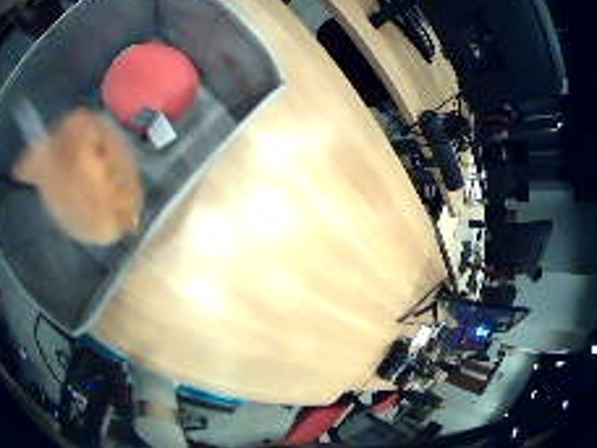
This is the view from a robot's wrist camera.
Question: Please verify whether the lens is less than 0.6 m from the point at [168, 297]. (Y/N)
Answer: Y

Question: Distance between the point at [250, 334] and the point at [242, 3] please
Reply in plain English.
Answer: Approximately 0.66 m.

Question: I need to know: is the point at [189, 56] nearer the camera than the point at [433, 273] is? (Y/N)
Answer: Y

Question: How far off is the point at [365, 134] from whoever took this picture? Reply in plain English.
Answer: I'd estimate 0.42 m.

